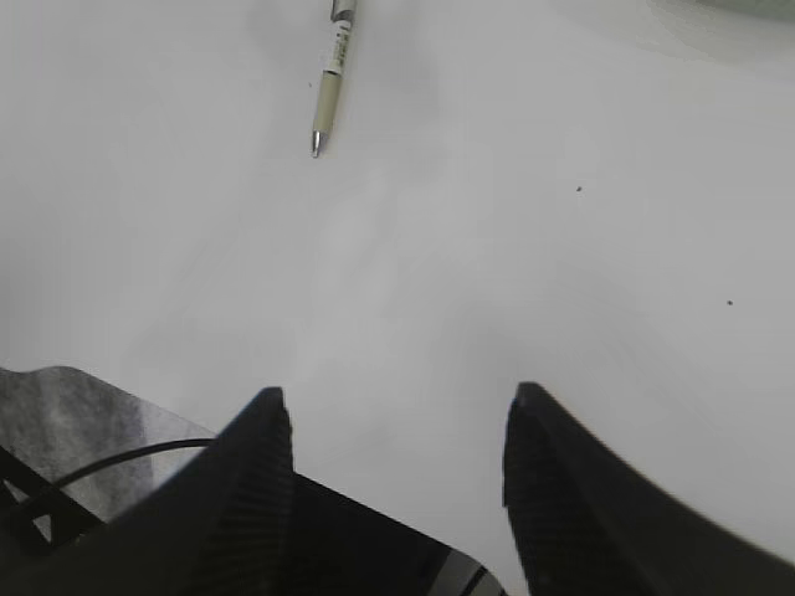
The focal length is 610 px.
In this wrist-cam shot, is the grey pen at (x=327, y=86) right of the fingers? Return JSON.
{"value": false}

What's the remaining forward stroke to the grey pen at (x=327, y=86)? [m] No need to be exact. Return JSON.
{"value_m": 0.31}

